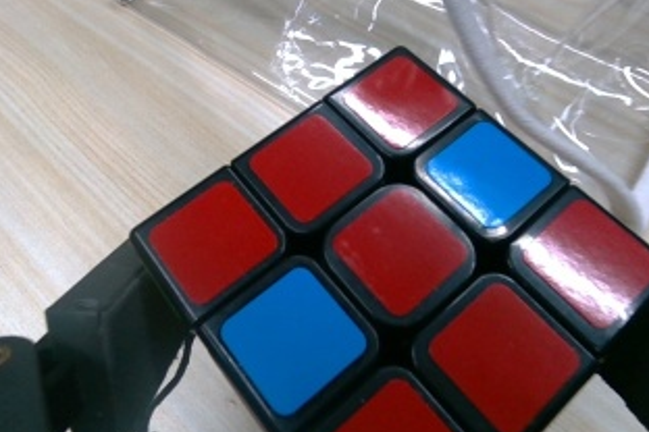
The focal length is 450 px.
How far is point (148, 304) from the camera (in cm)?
7.1
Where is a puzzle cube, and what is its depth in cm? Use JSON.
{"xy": [396, 264], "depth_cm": 5.6}
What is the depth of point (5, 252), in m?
0.161
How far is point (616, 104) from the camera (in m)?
0.187
